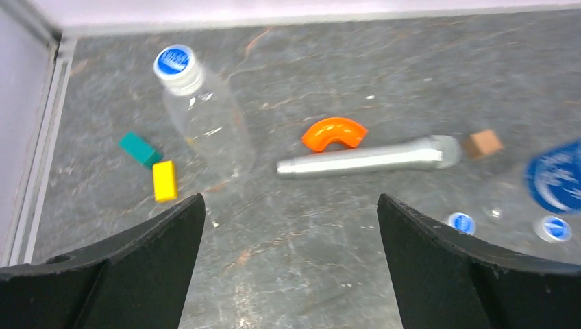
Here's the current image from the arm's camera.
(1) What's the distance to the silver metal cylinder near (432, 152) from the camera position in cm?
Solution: 37.1cm
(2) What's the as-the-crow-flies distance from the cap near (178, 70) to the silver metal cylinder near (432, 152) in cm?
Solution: 30.6cm
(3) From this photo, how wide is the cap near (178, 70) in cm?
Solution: 2.9cm
